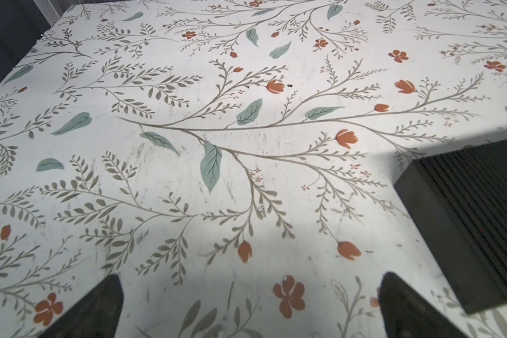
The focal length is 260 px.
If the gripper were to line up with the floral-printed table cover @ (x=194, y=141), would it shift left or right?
Left

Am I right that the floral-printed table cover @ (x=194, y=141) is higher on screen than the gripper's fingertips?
Yes

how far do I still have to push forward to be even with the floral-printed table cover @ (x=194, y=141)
5 inches

